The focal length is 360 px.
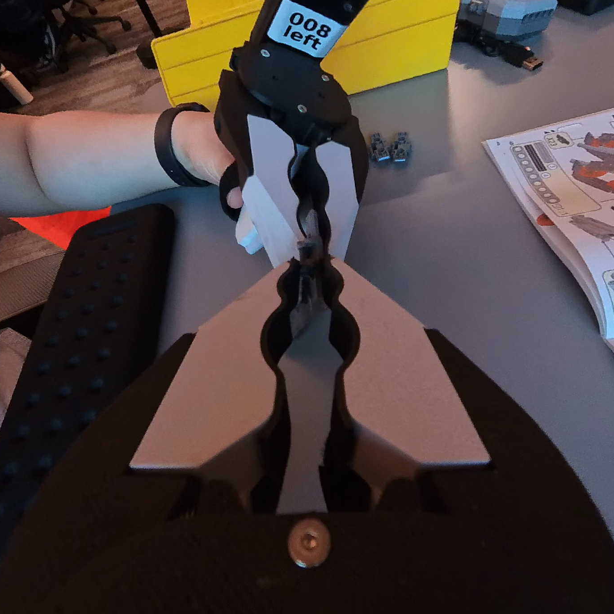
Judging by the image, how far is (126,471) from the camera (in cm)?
6.6

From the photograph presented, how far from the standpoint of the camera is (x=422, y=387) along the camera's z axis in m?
0.079

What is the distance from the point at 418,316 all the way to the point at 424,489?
17.4cm

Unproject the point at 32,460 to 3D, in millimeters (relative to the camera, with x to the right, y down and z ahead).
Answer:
(-160, 88, 219)

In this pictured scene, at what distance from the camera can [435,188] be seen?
0.277m

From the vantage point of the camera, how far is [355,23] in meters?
0.309

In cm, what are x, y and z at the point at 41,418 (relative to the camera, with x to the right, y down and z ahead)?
(-16.5, 6.8, 23.3)

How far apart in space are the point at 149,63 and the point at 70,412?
8.997 ft

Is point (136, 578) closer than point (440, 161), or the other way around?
point (136, 578)

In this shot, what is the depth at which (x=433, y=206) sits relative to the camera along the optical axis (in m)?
0.269

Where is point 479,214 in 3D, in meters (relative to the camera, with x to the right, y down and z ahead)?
(0.126, -0.068, 0.255)

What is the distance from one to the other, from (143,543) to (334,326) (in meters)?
0.068

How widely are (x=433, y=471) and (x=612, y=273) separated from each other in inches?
7.70

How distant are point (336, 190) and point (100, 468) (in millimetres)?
165

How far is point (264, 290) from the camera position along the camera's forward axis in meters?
0.112

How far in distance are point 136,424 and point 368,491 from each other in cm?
14.8

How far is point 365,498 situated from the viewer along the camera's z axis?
0.606 ft

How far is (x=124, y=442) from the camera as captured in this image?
0.070 m

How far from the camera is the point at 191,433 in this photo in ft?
0.233
